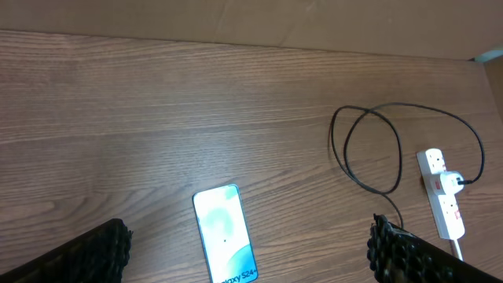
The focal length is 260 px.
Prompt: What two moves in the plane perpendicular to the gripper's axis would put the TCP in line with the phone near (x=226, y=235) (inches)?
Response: You'd move 1.6 in to the left and 9.5 in down.

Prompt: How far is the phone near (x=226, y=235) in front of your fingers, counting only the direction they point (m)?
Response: The phone near (x=226, y=235) is 0.230 m ahead.

